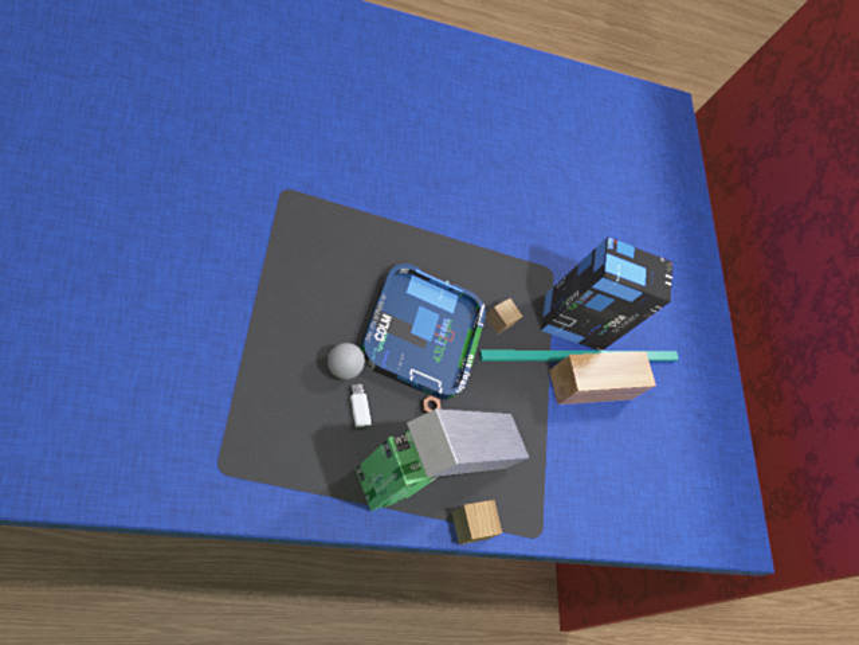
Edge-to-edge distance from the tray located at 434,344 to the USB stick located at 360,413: 1 in
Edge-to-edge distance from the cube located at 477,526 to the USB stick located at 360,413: 5 in
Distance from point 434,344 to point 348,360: 5 in
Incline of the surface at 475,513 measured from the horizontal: 0 deg
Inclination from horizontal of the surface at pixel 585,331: 90 deg
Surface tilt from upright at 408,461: 90 deg
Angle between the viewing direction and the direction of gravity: 32 deg
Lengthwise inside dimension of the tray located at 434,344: 5 in
